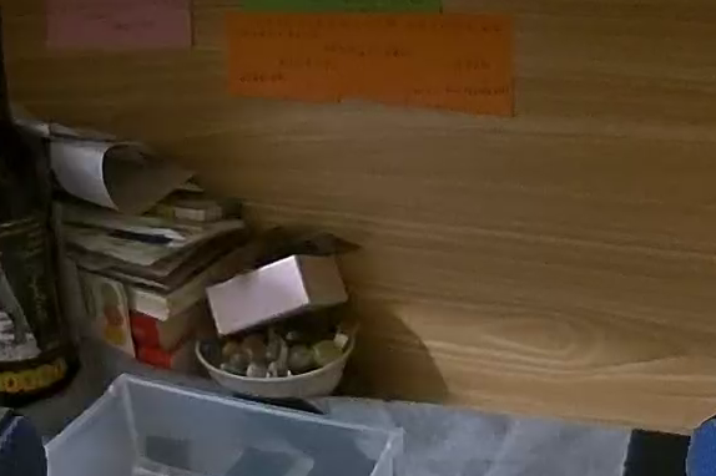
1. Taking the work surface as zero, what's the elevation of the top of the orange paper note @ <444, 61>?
Approx. 24.7 cm.
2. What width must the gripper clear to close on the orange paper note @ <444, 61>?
Approx. 5.8 cm.
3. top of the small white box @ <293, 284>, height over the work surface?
Approx. 9.9 cm.
